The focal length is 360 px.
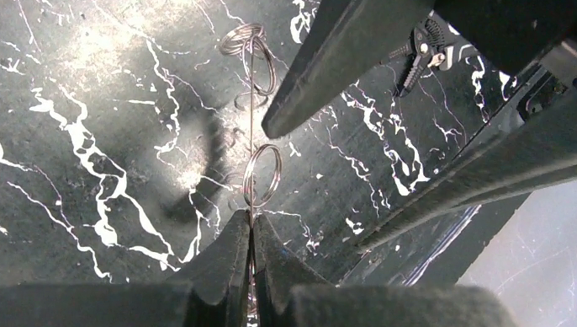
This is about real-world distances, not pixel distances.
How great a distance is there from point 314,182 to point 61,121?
20.2 centimetres

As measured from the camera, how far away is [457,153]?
40.0 centimetres

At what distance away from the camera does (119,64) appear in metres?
0.240

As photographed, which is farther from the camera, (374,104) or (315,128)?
(374,104)

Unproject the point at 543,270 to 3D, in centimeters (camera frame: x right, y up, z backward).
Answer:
(33.6, -14.1, -50.1)

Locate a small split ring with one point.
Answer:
(262, 175)

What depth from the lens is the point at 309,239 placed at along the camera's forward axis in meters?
0.327

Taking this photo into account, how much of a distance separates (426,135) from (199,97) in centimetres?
23.1

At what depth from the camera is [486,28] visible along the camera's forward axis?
12.8cm

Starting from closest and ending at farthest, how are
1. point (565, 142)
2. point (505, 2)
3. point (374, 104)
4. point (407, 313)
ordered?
1. point (407, 313)
2. point (565, 142)
3. point (505, 2)
4. point (374, 104)

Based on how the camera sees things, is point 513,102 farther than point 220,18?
Yes

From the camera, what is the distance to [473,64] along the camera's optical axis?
0.395 m

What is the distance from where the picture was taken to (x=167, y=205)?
0.265 meters

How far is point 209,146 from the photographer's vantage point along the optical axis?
27.5 cm

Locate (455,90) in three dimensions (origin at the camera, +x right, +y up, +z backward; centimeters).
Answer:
(16.9, 7.4, -38.8)

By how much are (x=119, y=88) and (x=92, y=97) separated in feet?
0.060

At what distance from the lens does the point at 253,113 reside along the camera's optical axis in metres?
0.286

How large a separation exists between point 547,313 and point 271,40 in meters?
0.528
